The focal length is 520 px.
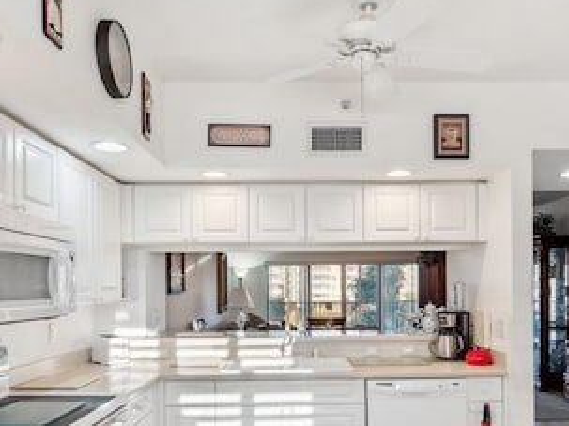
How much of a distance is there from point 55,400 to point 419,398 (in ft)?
6.52

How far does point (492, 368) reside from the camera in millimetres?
3067

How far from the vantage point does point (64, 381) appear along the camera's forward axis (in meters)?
2.68

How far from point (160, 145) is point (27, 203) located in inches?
41.5

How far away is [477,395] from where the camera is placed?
3011 mm

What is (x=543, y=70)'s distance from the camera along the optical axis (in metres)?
3.17

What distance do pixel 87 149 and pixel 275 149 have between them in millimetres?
1101

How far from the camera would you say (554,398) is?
6162mm

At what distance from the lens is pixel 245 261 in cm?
495

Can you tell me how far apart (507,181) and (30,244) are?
2680 millimetres

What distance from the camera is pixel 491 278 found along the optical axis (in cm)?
335

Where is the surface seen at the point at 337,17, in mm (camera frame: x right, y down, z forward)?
(250, -883, 2566)

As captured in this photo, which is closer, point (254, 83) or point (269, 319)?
point (254, 83)

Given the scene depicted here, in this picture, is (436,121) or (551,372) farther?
(551,372)

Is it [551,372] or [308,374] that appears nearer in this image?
[308,374]

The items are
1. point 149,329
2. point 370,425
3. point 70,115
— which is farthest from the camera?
point 149,329

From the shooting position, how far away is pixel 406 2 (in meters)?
1.91

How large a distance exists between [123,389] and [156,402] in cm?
58

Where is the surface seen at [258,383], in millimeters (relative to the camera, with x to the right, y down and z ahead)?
(-156, 1037, 3013)

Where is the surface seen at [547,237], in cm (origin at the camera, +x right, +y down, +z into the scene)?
(350, 36, 680)

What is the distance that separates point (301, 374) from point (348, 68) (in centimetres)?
175

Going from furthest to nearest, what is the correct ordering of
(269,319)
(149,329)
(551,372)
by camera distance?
(551,372)
(269,319)
(149,329)

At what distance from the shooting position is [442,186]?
137 inches
